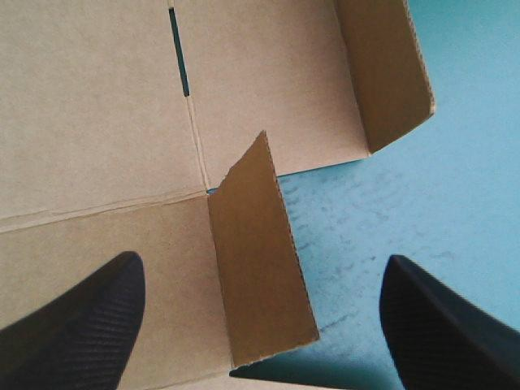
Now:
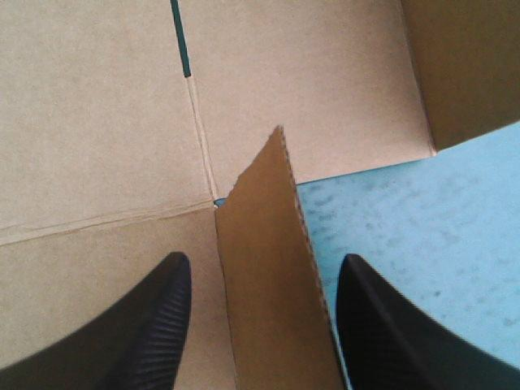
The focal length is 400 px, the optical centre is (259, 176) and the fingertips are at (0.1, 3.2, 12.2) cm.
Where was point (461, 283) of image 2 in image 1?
[390, 250]
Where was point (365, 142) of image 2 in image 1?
[320, 147]
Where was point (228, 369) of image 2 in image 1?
[220, 314]
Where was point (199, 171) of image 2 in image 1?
[195, 168]
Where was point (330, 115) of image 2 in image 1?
[295, 126]
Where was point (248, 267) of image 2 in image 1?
[236, 239]
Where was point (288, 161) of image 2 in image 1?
[270, 159]
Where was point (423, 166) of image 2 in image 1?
[362, 165]
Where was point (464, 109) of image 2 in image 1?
[386, 122]
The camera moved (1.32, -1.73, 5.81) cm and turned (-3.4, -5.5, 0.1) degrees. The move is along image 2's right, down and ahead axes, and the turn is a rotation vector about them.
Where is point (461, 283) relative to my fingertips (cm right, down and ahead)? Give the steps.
In image 1: (390, 250)
Lens distortion: small
With the camera's turn undone = (390, 250) rotated by (3.4, 5.5, -0.1) degrees = (433, 228)
Disparity in y = 228 - 283 = -55 px
Pixels from centre = 228 - 176 = 52 px
Depth = (focal length * move down - pixels from centre * move ahead) / disparity = (400 * (-1.73) - 52 * 5.81) / (-55) = (-692 - 302.12) / (-55) = -994.12 / (-55) = 18.1 cm
Right of the camera = (x - centre x) * depth / focal length = (461 - 259) * 18.1 / 400 = 9.1 cm
Down from the camera = (y - centre y) * depth / focal length = (283 - 176) * 18.1 / 400 = 4.8 cm
From the fingertips = (right, down, depth) - fingertips = (9.1, 4.8, 18.1) - (0.1, 3.2, 12.2) = (9.0, 1.6, 5.9) cm
Would the fingertips close on that exact spot? no
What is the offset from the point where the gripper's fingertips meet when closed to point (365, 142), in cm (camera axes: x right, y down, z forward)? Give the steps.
In image 1: (320, 147)
Lens distortion: small
With the camera's turn undone = (320, 147) rotated by (3.4, 5.5, -0.1) degrees = (360, 122)
Disparity in y = 122 - 142 = -20 px
Pixels from centre = 122 - 176 = -54 px
Depth = (focal length * move down - pixels from centre * move ahead) / disparity = (400 * (-1.73) - (-54) * 5.81) / (-20) = (-692 - (-313.74)) / (-20) = -378.26 / (-20) = 18.9 cm
Right of the camera = (x - centre x) * depth / focal length = (365 - 259) * 18.9 / 400 = 5.0 cm
Down from the camera = (y - centre y) * depth / focal length = (142 - 176) * 18.9 / 400 = -1.6 cm
From the fingertips = (right, down, depth) - fingertips = (5.0, -1.6, 18.9) - (0.1, 3.2, 12.2) = (4.9, -4.8, 6.7) cm
Would the fingertips close on that exact spot? no
